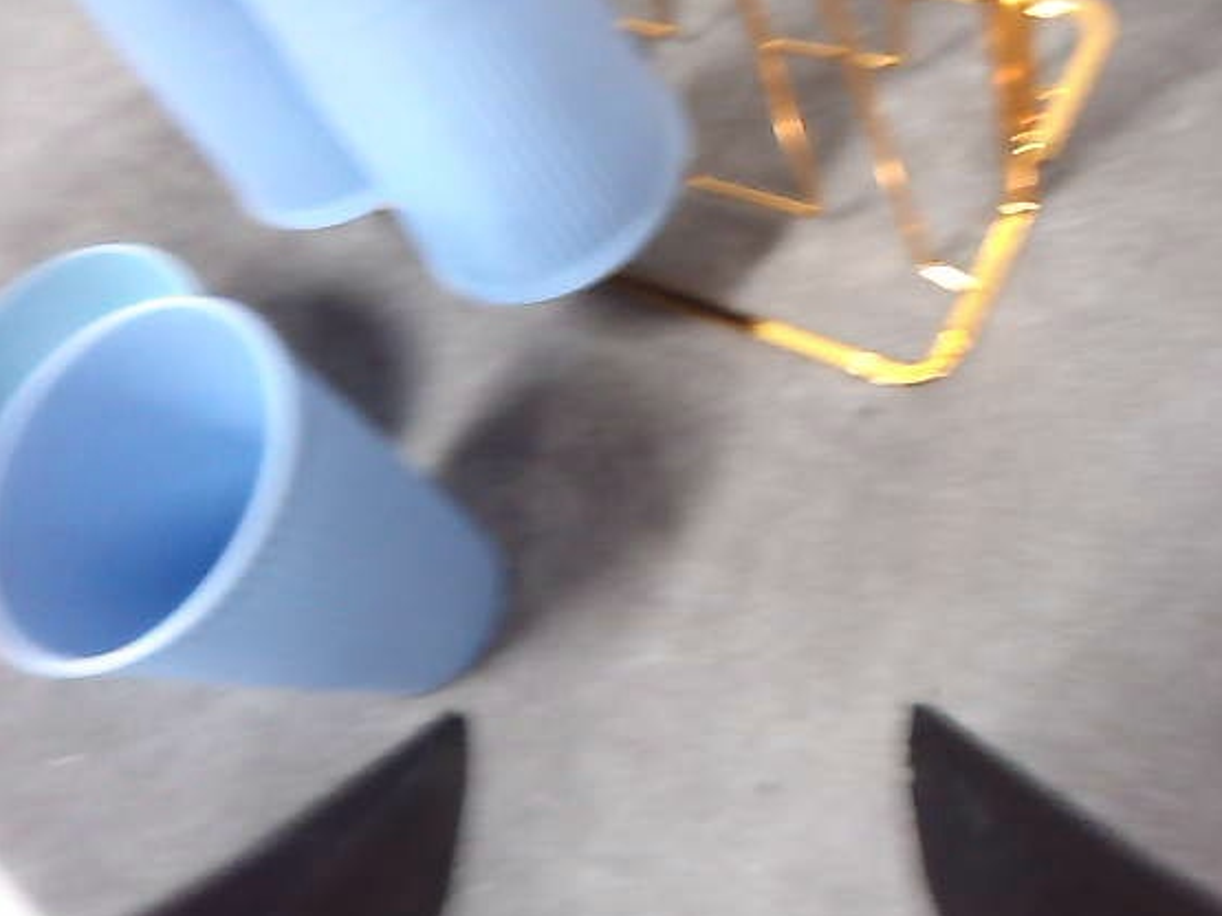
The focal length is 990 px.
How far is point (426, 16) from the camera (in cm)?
20.2
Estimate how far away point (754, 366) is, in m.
0.289
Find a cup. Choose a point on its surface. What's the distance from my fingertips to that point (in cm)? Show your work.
Where the fingertips would meet: pixel (690, 741), depth ≈ 12.3 cm
Cup: pixel (188, 516), depth ≈ 26.8 cm
Forward = object depth - fingertip depth = 26.8 - 12.3 = 14.5 cm
Right of the fingertips ≈ -13.4 cm
Down from the fingertips ≈ -2.6 cm
Distance = √(forward² + right² + down²) = √(14.5² + (-13.4)² + (-2.6)²) = 19.9 cm
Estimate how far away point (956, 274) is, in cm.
27.6
